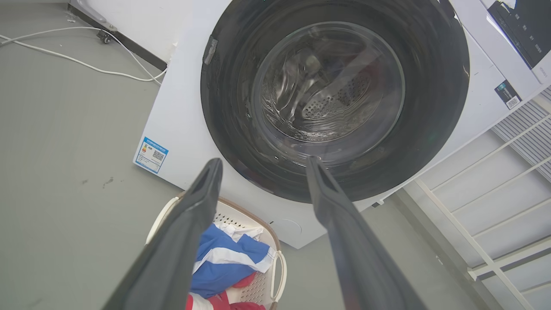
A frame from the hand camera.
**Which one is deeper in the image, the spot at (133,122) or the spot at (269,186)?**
the spot at (133,122)

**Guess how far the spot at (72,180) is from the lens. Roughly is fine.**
51 centimeters

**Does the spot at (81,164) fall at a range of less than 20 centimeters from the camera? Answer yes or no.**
no

